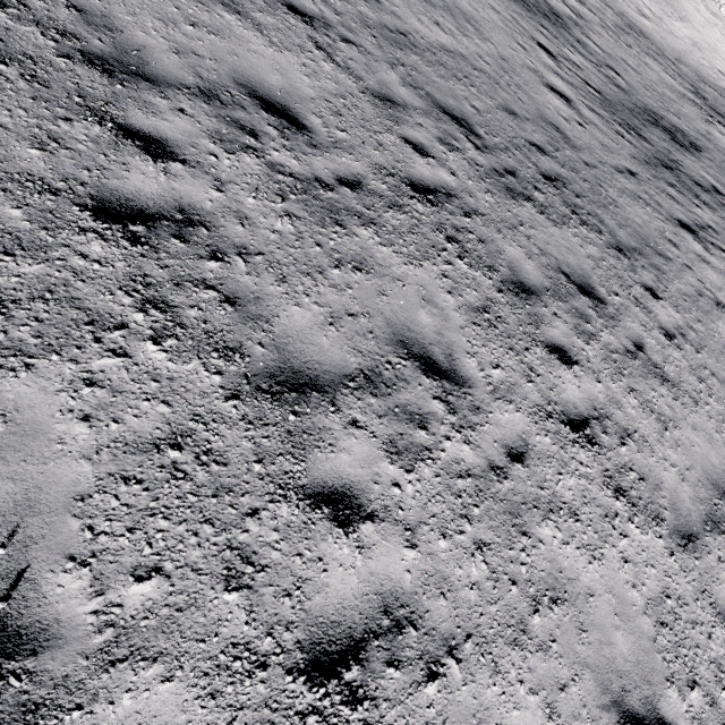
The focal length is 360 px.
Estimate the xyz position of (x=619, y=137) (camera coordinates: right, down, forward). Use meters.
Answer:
(8.27, -7.25, 11.68)

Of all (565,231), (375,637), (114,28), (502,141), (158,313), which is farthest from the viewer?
(502,141)

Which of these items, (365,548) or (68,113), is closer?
(365,548)

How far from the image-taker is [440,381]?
419cm

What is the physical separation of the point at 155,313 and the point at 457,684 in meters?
3.98

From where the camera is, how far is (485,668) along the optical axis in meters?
3.12

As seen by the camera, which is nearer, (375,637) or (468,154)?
(375,637)

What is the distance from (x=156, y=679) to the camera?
222 cm

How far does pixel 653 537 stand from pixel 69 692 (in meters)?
6.03

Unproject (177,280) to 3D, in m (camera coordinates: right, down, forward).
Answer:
(-1.69, -0.75, 3.30)

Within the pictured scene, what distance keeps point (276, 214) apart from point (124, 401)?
2.59 meters

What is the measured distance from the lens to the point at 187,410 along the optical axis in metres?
2.89

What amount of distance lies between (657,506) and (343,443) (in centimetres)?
467

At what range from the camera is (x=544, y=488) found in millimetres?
4223

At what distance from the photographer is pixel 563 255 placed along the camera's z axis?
6707mm

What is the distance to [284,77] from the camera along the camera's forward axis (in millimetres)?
5367

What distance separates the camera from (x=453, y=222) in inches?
222

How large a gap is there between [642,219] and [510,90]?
4.78 metres

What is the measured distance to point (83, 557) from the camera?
2285 mm

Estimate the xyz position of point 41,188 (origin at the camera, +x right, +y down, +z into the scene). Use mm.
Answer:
(-2769, -1499, 3125)

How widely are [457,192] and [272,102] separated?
3.10 metres

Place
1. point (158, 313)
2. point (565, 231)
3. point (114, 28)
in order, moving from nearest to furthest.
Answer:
point (158, 313)
point (114, 28)
point (565, 231)

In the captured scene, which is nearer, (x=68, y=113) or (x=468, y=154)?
(x=68, y=113)
